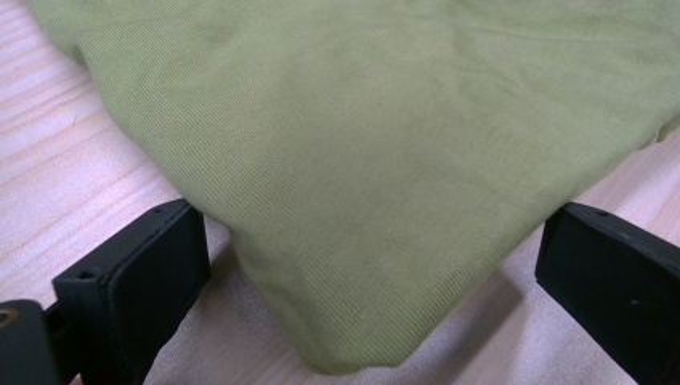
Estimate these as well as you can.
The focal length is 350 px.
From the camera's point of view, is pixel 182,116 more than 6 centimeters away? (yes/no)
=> Yes.
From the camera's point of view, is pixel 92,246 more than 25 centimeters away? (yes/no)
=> No.
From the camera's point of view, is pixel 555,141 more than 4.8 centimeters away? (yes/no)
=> Yes.
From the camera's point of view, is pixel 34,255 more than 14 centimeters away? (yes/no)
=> No.
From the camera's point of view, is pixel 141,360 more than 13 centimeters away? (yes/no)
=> No.
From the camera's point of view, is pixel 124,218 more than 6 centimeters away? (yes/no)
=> Yes.
